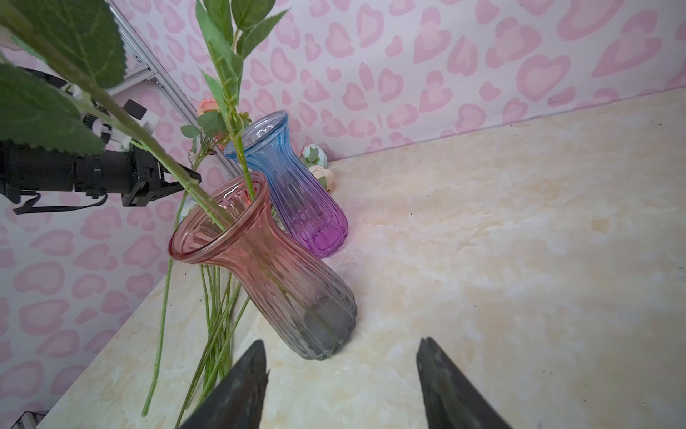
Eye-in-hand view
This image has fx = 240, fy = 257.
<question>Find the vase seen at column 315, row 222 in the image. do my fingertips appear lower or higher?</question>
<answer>lower</answer>
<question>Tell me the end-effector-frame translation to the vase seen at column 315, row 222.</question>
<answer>1.7 in left, 4.0 in down and 11.5 in forward</answer>
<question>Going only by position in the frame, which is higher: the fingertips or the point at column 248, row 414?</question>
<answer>the fingertips</answer>
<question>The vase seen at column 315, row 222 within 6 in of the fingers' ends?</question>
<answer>no</answer>
